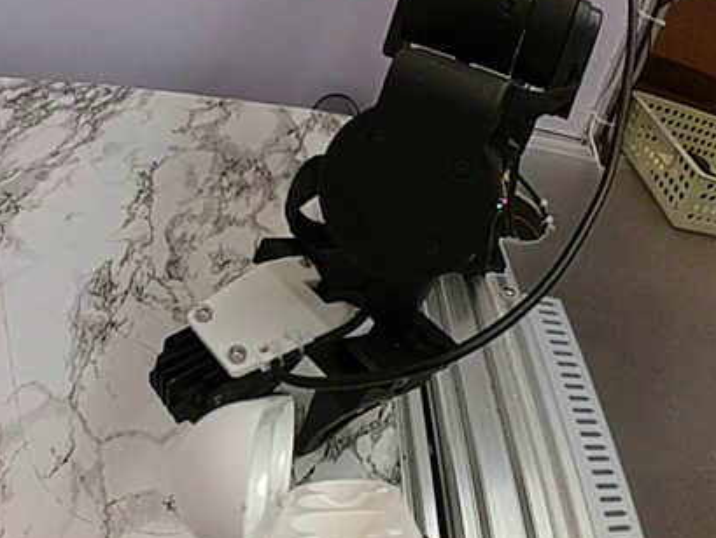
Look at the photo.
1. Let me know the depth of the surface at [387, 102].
17.8 centimeters.
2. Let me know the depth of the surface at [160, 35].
63.7 centimeters.
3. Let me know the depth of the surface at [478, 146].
17.6 centimeters.
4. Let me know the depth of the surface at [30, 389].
32.1 centimeters.
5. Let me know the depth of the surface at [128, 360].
35.6 centimeters.
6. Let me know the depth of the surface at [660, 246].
59.7 centimeters.
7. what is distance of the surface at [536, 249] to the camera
53.5 centimeters.
